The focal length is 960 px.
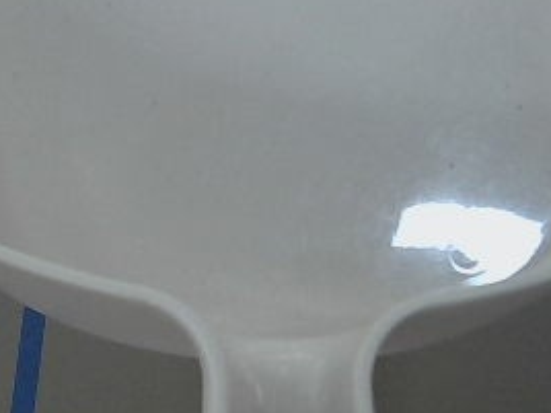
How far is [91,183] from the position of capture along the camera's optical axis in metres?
0.237

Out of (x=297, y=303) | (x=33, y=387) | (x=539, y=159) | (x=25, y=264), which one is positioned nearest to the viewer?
(x=25, y=264)

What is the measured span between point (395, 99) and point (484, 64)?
26 millimetres

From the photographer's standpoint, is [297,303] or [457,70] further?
[457,70]

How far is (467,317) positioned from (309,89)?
92mm

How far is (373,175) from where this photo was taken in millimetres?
242

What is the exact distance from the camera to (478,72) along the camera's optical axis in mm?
255

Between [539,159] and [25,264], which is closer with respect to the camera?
[25,264]

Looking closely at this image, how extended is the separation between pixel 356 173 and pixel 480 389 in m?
0.177

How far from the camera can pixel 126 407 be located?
15.20 inches

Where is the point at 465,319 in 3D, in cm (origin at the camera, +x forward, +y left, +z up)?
(17.8, -3.5, -2.1)

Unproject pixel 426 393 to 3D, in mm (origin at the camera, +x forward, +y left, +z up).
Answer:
(386, -61, -76)

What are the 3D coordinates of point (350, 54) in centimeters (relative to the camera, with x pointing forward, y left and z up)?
(25.5, -1.9, 4.0)

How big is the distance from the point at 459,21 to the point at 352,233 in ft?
0.222

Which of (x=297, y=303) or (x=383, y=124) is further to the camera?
(x=383, y=124)

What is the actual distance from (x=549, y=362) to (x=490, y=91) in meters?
0.174

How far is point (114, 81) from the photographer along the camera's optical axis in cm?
24.9

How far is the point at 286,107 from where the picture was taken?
248 millimetres

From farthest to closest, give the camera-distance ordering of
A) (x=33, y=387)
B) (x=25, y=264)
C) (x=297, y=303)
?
(x=33, y=387), (x=297, y=303), (x=25, y=264)

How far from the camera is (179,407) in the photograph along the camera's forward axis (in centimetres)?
38.6

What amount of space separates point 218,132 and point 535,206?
3.17 inches

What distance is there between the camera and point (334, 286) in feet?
0.742

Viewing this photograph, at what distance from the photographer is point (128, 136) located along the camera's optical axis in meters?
0.243
